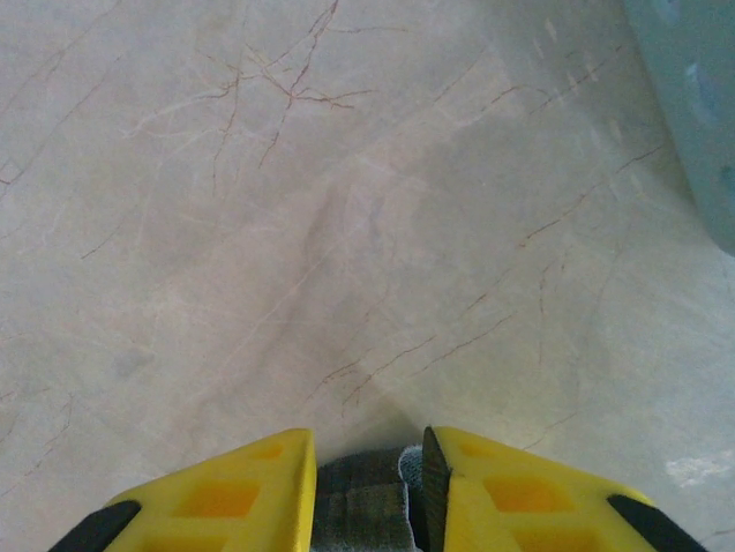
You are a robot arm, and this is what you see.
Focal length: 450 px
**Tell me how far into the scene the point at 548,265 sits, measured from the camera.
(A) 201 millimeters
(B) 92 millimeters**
B

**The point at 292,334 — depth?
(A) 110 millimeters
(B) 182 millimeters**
A

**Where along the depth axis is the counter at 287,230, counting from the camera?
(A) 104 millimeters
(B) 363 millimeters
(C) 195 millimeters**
A

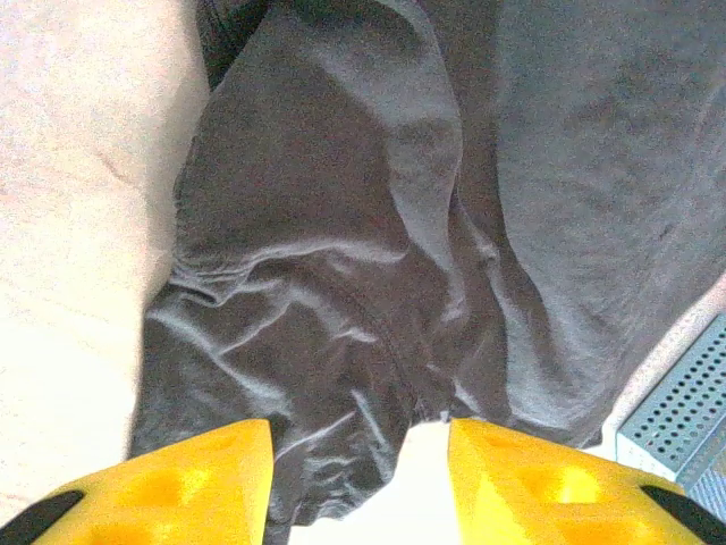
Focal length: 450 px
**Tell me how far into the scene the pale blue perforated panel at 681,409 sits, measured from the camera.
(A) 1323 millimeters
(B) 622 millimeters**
B

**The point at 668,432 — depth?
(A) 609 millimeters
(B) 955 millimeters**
A

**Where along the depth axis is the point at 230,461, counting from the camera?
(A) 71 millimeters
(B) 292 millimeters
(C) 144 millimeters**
A

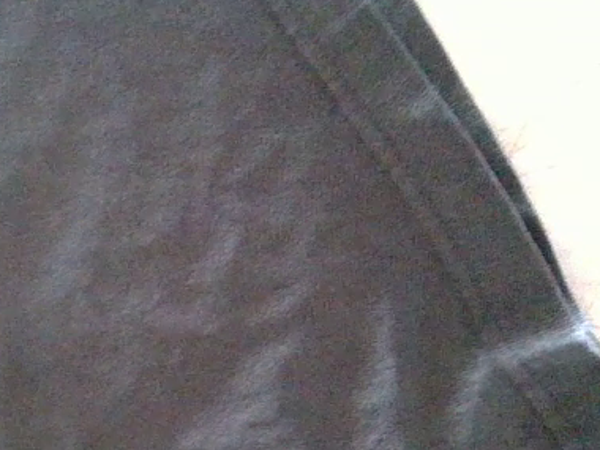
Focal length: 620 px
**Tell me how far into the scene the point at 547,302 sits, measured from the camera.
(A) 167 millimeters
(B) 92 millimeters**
A

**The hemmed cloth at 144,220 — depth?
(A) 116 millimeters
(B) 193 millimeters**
B

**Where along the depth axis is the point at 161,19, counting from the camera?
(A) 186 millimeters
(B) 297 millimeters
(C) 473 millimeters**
A

